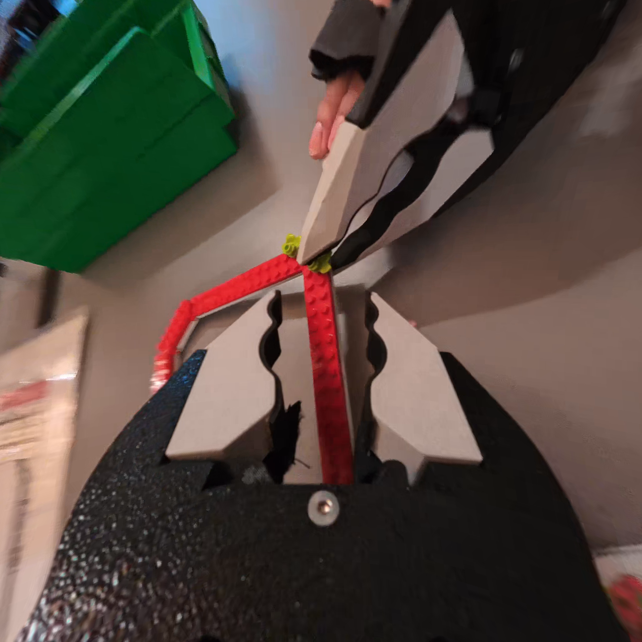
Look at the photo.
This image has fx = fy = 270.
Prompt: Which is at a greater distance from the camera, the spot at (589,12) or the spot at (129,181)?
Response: I'd go with the spot at (129,181).

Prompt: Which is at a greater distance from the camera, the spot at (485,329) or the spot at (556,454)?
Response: I'd go with the spot at (485,329).

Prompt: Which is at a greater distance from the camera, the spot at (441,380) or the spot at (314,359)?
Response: I'd go with the spot at (314,359).

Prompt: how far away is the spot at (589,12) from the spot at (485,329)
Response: Straight line: 12.6 centimetres.

